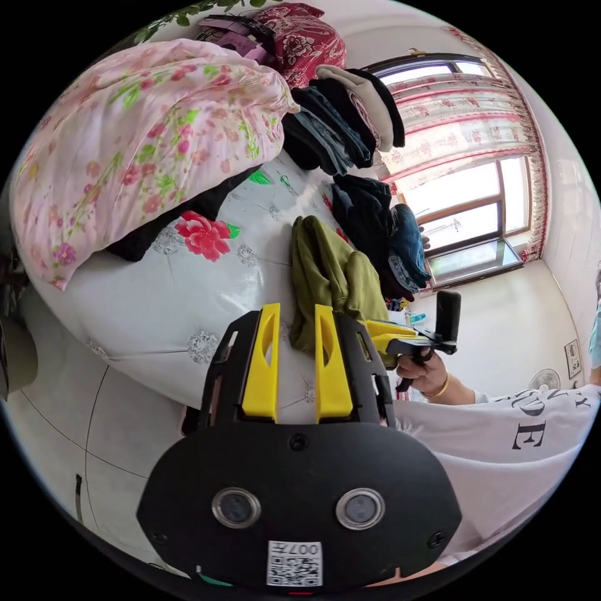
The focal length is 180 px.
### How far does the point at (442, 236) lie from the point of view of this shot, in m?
About 2.208 m from the camera.

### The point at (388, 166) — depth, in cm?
About 146.1 cm.

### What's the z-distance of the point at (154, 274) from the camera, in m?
Around 0.150 m.

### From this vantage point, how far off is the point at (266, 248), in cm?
I'd estimate 32.0 cm.

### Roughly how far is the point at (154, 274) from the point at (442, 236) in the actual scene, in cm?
About 338.3 cm, straight-line.

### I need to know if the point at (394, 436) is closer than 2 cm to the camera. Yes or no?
no

